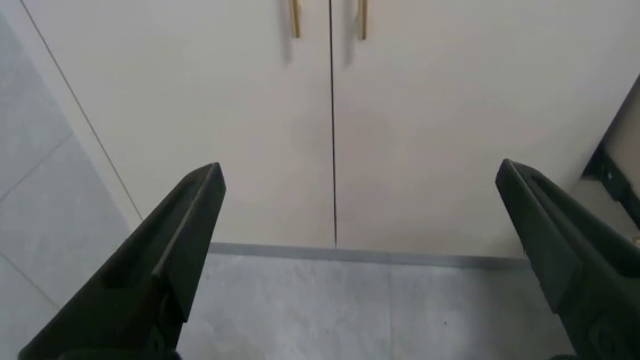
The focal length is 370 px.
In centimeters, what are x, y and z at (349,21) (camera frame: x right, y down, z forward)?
(3.8, -20.1, 46.6)

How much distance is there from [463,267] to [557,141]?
39.0 cm

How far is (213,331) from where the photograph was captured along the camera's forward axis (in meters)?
0.756

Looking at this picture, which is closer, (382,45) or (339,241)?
(382,45)

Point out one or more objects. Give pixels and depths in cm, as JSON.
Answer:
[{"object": "cabinet doors", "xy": [337, 106], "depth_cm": 54.9}]

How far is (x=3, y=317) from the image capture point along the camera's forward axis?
1.714 feet

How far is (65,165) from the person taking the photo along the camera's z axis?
2.014ft

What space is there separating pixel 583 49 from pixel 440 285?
21.21 inches

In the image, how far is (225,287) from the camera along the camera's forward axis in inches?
32.55

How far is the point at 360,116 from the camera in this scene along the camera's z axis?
1.825 ft

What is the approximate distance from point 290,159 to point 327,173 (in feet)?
0.224

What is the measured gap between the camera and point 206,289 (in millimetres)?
828

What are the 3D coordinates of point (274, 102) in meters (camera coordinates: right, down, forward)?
(-0.067, -0.115, 0.555)

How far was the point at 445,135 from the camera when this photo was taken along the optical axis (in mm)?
563

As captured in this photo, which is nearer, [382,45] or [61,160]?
[382,45]

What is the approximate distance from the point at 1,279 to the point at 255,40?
1.592 ft

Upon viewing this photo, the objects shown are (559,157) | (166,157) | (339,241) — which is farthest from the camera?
(339,241)

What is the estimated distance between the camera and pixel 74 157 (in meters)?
0.633
